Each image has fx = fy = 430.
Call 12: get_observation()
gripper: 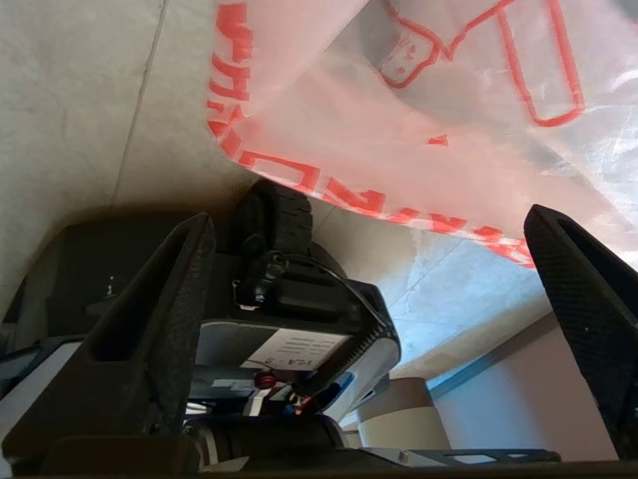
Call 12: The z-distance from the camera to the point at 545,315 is 47 inches.
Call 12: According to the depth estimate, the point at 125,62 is 18 inches from the camera.
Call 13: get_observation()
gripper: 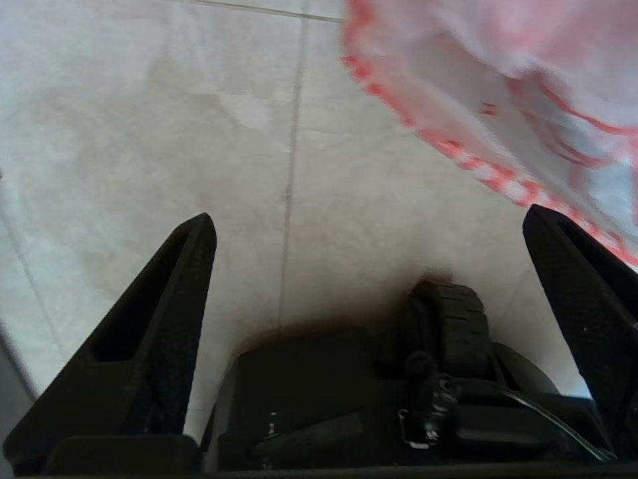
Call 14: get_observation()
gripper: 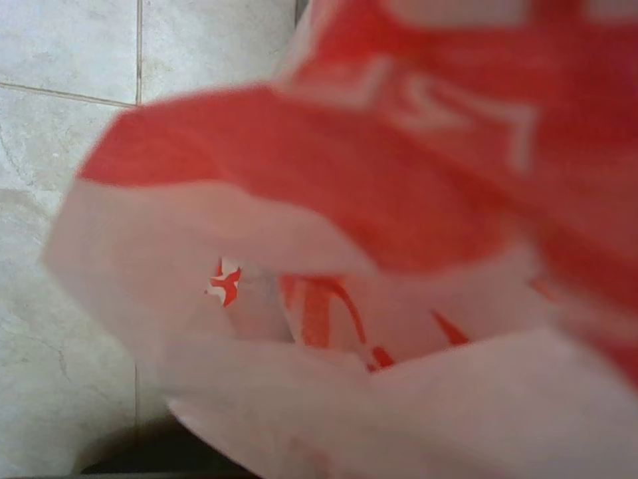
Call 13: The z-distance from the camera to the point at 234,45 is 15 inches.
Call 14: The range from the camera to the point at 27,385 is 17 inches.
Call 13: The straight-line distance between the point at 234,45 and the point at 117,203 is 8 inches.
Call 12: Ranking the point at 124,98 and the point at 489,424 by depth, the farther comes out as the point at 489,424.
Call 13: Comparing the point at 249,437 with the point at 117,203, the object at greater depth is the point at 117,203.
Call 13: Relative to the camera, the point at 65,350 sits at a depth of 24 inches.
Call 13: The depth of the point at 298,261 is 20 inches.
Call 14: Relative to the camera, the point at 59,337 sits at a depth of 16 inches.
